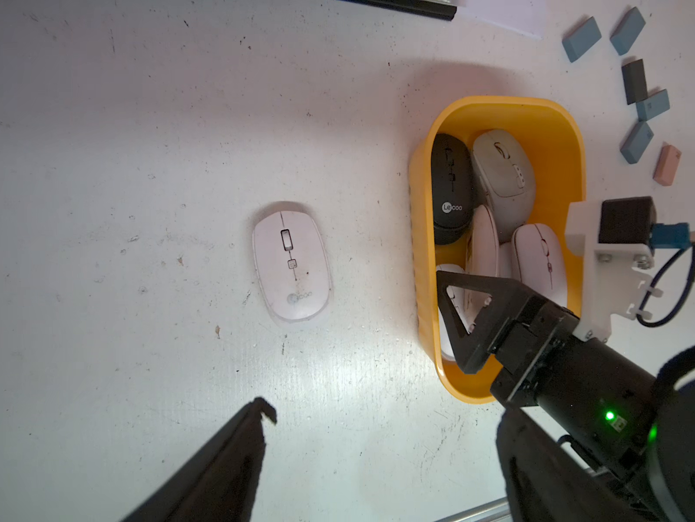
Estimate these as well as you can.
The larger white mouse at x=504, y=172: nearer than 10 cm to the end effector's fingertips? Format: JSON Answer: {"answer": false}
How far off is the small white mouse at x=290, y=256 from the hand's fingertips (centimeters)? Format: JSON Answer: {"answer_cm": 16.9}
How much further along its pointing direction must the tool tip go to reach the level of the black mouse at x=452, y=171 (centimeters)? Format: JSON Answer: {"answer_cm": 21.5}
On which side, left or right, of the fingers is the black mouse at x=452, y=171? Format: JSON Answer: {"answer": "right"}
